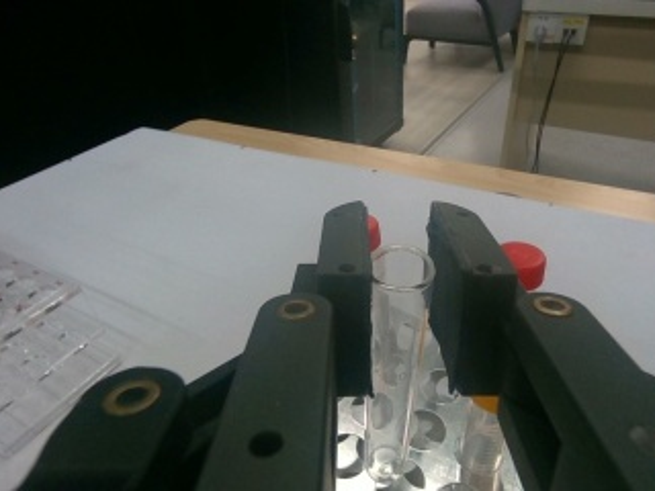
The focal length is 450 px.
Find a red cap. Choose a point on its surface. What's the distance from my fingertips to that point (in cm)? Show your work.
Where the fingertips would meet: pixel (401, 271), depth ≈ 11.2 cm
Red cap: pixel (525, 254), depth ≈ 17.7 cm
Ahead = object depth - fingertip depth = 17.7 - 11.2 = 6.5 cm
Right of the fingertips ≈ 5.4 cm
Down from the fingertips ≈ -0.3 cm
Total distance = sqrt(ahead^2 + right^2 + down^2) = sqrt(6.5^2 + 5.4^2 + (-0.3)^2) = 8.5 cm
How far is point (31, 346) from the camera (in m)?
0.32
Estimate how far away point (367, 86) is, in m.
1.86
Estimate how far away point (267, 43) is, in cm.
143.7
